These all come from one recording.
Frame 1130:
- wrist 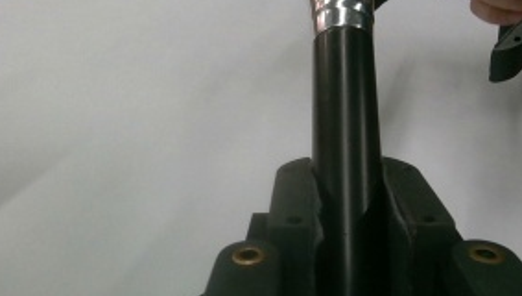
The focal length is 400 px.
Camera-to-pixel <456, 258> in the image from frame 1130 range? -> 6 centimetres
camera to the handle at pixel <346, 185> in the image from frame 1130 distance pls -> 9 centimetres
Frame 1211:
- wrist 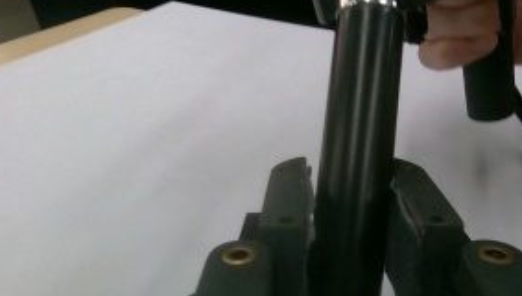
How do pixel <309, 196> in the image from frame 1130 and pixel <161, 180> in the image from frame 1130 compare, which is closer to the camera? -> pixel <309, 196> in the image from frame 1130
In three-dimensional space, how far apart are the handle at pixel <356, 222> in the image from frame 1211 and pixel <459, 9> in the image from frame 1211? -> 12 centimetres
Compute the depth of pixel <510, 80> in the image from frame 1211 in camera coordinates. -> 18 centimetres
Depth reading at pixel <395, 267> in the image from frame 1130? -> 8 centimetres
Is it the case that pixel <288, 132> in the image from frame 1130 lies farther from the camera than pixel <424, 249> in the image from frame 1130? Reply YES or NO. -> YES
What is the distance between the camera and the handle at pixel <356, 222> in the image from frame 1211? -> 9 centimetres
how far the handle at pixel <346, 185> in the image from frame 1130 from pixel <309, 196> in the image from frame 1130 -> 1 centimetre
